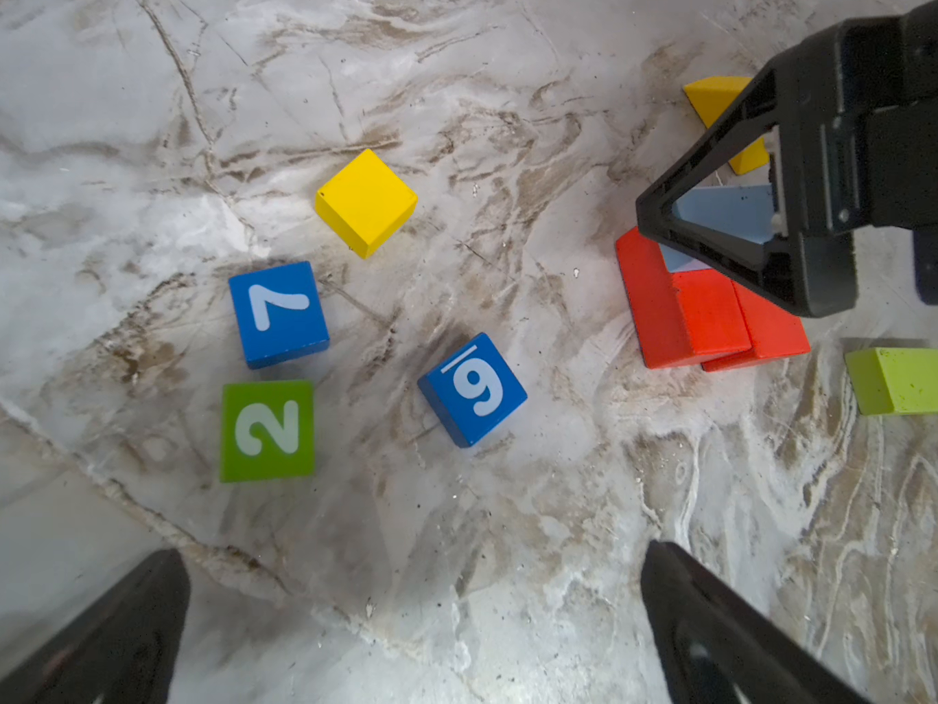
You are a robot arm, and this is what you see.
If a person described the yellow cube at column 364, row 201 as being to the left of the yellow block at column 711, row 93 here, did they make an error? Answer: No.
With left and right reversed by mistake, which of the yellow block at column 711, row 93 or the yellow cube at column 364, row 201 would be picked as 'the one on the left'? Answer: The yellow block.
